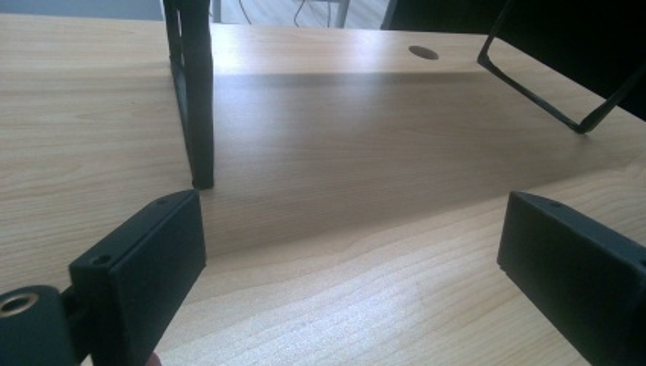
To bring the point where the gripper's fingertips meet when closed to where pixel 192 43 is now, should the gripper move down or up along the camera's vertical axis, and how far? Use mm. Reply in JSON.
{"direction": "up", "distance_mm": 63}

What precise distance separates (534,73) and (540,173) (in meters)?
0.26

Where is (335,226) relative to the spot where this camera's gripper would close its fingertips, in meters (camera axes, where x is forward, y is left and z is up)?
(0.083, 0.002, -0.018)

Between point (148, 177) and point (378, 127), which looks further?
point (378, 127)

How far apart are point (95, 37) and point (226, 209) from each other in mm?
255

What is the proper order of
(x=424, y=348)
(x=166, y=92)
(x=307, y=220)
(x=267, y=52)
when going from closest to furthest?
(x=424, y=348) → (x=307, y=220) → (x=166, y=92) → (x=267, y=52)

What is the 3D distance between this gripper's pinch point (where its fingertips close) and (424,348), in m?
0.09

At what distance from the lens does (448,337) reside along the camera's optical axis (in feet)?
0.51

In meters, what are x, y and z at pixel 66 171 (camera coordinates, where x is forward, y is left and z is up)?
(0.192, 0.150, 0.007)

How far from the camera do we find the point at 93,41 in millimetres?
307

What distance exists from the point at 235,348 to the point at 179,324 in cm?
2.7

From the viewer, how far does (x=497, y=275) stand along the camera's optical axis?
189 millimetres

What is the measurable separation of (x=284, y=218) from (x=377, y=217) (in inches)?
2.29

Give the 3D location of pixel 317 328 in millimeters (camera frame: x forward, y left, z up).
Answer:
(149, 3, -66)

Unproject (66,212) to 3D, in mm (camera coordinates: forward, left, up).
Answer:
(172, 135, -15)

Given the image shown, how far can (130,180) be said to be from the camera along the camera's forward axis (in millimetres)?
196

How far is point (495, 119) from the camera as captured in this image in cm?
33.8

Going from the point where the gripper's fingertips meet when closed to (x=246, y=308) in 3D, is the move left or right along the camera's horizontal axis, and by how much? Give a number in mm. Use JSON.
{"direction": "left", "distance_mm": 45}

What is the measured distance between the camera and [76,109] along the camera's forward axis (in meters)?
0.23

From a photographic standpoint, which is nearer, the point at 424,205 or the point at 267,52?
the point at 424,205

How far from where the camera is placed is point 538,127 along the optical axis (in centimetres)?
34.1

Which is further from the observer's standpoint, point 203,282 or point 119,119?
point 119,119

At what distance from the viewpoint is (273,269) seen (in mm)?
169

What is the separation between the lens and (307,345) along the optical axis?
143 millimetres

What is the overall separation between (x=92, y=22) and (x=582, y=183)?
0.49m

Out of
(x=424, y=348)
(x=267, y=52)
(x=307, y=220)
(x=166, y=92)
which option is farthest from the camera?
(x=267, y=52)

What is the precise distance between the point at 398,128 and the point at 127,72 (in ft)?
0.78
